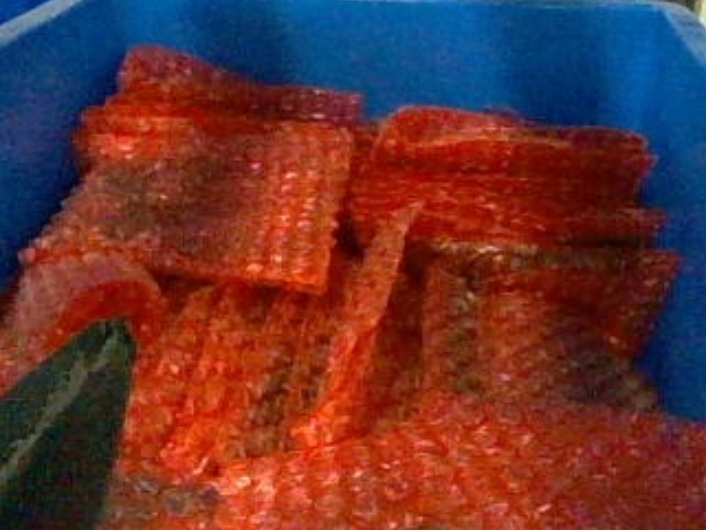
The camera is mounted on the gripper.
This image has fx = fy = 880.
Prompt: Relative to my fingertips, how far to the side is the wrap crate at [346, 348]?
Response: left 3.1 cm

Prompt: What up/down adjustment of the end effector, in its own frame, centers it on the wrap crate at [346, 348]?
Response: down 15.2 cm

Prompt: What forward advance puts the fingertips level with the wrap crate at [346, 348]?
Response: 16.0 cm

